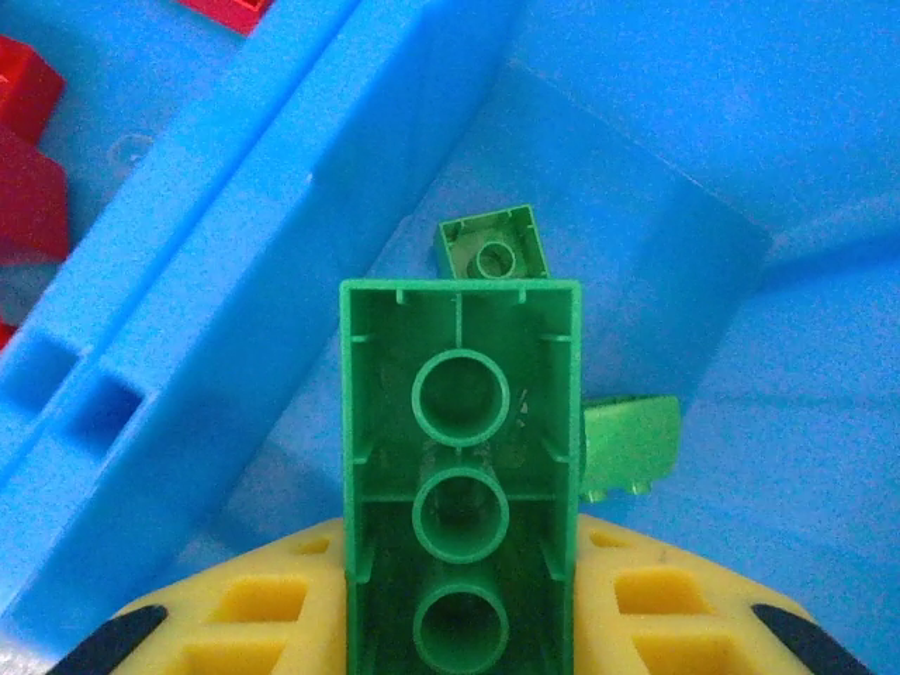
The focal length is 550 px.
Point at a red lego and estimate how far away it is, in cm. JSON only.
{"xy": [33, 179], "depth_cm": 16.4}
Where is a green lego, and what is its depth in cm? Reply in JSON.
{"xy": [498, 570], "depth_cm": 8.3}
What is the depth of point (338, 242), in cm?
12.5
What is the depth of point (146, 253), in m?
0.08
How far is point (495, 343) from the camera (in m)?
0.09
